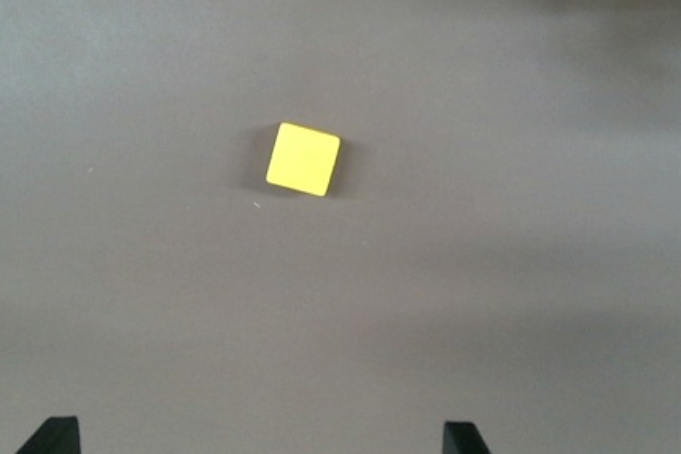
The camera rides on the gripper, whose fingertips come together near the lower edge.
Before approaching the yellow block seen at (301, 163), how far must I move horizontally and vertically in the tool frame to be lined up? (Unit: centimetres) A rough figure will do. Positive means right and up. [1, 6]
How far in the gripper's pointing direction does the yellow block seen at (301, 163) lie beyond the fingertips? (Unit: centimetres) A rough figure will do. 34
